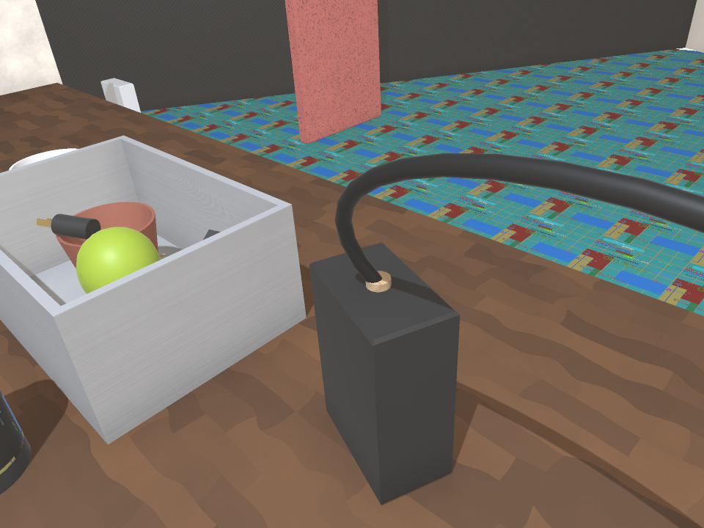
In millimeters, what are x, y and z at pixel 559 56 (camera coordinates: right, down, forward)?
(1387, -1392, 3777)

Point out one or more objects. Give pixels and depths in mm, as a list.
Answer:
- charger (71,226): 513 mm

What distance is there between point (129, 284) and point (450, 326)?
22.3cm

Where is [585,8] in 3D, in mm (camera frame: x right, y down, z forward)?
(1510, -1652, 3648)

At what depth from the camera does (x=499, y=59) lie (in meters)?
3.70

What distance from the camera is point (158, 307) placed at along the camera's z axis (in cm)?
41.2

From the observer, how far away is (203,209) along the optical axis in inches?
22.69

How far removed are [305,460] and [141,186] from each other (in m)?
0.41

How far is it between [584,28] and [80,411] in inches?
160.03

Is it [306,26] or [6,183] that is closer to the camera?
[6,183]

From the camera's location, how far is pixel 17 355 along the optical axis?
516 millimetres

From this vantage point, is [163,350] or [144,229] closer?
[163,350]

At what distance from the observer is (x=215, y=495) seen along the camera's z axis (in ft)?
1.24

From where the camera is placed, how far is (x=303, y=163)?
99.85 inches

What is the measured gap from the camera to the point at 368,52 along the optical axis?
9.272 ft

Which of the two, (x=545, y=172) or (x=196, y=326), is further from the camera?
(x=196, y=326)

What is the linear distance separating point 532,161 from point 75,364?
0.33m

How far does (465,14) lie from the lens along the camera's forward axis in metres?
3.51
